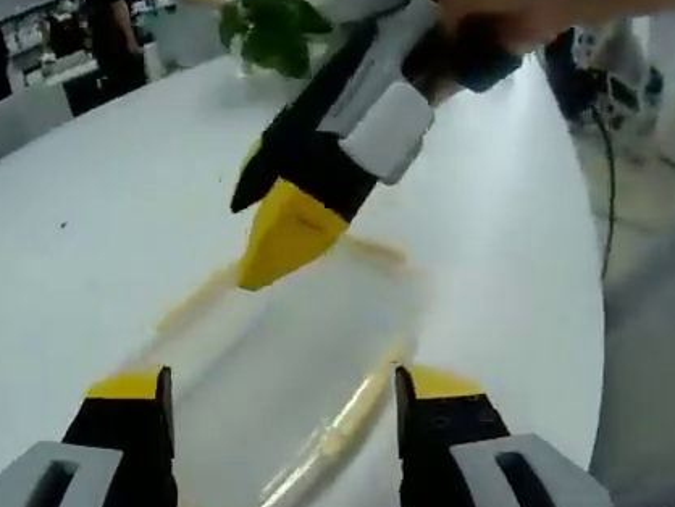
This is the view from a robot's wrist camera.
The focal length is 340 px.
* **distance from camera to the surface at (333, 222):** 0.132 meters
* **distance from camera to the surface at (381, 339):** 0.248 meters
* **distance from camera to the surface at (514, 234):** 0.326 meters
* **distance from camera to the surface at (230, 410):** 0.206 meters
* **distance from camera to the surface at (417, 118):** 0.120 meters
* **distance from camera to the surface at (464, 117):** 0.564 meters
